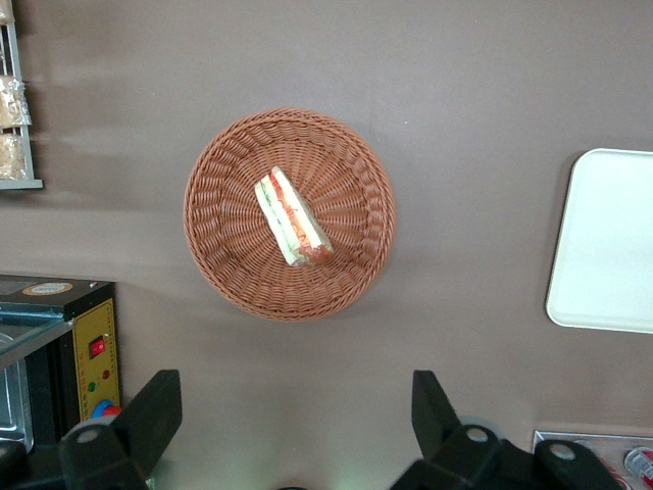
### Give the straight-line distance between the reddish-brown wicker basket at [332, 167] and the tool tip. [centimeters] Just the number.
44.0

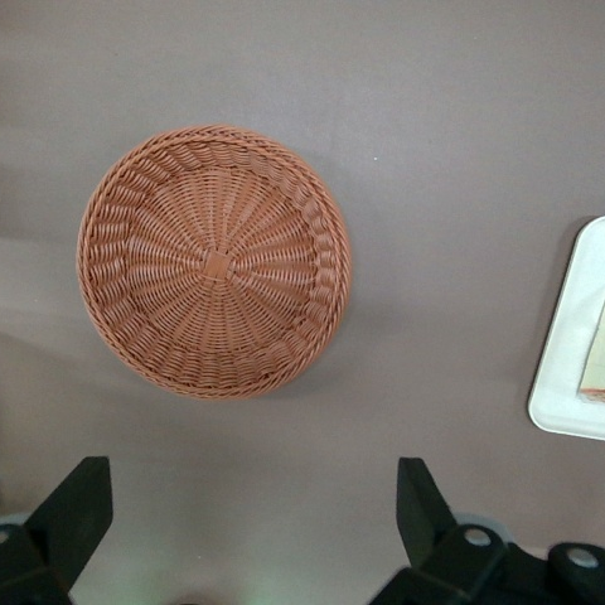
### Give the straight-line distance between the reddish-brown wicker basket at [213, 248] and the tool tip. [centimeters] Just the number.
41.6

